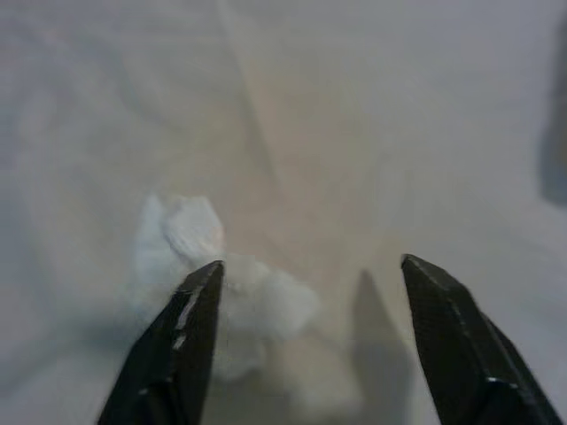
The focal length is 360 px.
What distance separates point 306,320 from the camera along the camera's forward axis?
131mm

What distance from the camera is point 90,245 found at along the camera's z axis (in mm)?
168

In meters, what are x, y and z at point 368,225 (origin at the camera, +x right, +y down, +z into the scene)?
(0.033, 0.006, 0.147)

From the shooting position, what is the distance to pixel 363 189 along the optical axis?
15.7cm

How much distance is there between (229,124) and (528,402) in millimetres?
174

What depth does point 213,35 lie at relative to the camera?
0.242 m

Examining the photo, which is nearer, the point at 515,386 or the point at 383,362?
the point at 515,386

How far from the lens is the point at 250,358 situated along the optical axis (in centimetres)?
12.9

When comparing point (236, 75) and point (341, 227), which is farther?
point (236, 75)

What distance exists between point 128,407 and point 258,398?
70mm

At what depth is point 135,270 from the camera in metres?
0.153

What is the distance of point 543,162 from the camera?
145 mm

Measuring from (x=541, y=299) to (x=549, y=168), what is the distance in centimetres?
5.5

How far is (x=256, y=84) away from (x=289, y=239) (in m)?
0.105

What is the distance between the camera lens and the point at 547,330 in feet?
0.378

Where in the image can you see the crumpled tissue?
(257,299)

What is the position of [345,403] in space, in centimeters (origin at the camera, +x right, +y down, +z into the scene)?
(1.9, 6.3, 11.9)

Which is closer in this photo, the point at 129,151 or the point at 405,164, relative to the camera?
the point at 405,164
